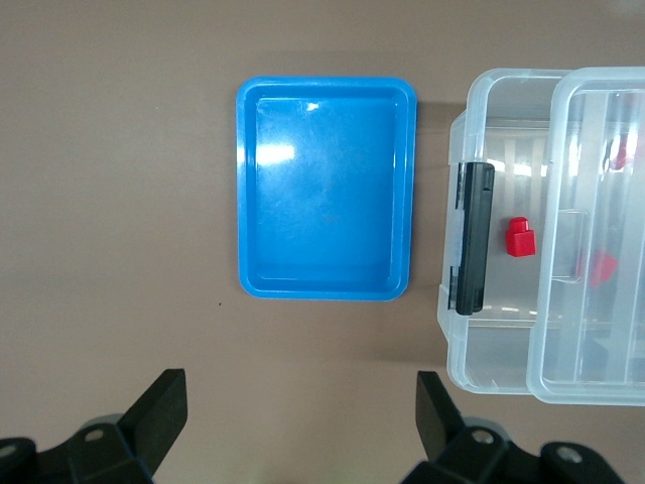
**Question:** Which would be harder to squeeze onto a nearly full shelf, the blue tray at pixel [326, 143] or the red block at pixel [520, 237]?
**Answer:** The blue tray

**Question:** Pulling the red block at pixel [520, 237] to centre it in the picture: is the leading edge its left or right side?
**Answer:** Left

